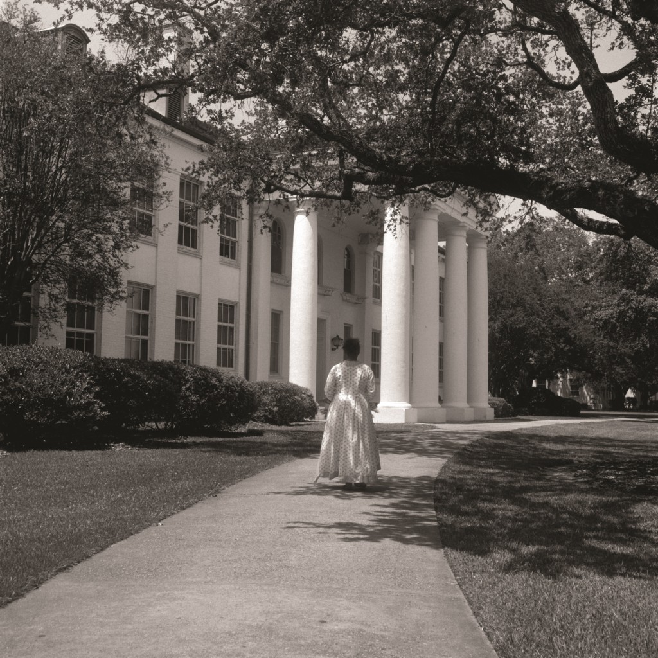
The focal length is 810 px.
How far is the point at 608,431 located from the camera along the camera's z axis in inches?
967

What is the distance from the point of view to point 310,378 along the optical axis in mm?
24438

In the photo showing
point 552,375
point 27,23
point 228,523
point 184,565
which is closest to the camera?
point 184,565

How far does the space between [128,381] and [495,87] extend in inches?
326

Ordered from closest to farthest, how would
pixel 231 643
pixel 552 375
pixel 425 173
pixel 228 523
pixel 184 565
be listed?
1. pixel 231 643
2. pixel 184 565
3. pixel 228 523
4. pixel 425 173
5. pixel 552 375

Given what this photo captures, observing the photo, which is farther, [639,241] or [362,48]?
[639,241]

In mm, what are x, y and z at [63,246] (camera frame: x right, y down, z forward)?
(-5068, -1579, 15492)

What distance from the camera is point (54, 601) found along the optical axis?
4.63 metres

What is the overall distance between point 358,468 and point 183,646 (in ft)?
17.5

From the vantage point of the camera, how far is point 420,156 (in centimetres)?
1198

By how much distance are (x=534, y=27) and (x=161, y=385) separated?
9156 mm

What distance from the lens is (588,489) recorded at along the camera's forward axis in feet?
33.9

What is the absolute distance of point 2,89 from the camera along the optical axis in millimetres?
14031

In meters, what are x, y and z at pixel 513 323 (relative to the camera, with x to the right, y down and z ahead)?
(8.89, -0.26, 39.12)

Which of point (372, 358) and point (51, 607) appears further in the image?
point (372, 358)

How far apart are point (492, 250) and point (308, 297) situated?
76.1ft

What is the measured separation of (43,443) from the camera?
13.6m

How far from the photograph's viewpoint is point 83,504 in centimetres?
794

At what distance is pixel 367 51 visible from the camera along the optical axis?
12266 millimetres

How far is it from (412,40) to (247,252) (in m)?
14.7

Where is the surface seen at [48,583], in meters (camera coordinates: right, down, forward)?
(-1.74, 1.58, 5.03)

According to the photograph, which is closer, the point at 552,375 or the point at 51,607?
the point at 51,607

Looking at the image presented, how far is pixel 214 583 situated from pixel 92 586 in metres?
0.74
